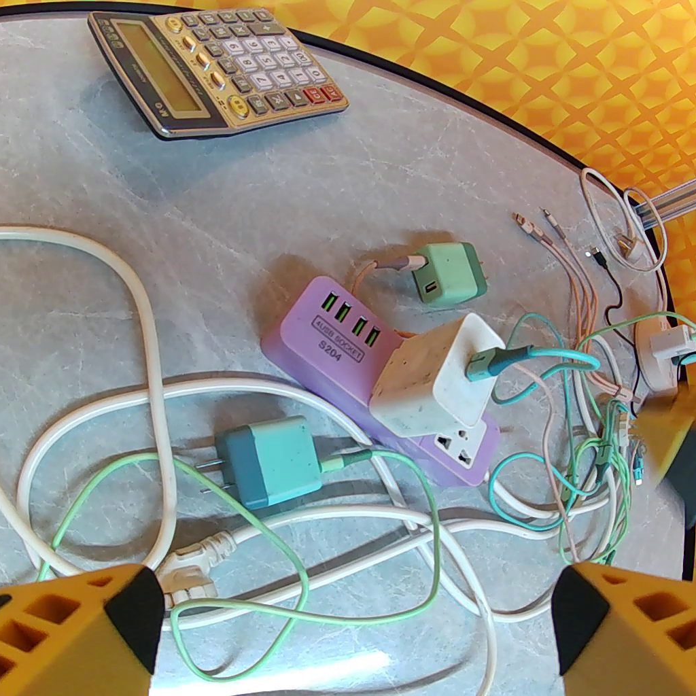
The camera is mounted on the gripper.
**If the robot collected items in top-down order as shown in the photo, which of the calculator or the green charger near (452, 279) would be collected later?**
the green charger

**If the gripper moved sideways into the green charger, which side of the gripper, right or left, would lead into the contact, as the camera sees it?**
right

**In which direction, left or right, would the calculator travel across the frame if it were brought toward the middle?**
right

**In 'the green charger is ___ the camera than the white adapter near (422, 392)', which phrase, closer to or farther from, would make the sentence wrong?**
closer to

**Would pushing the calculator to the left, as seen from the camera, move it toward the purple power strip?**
no

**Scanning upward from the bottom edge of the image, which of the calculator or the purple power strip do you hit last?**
the calculator

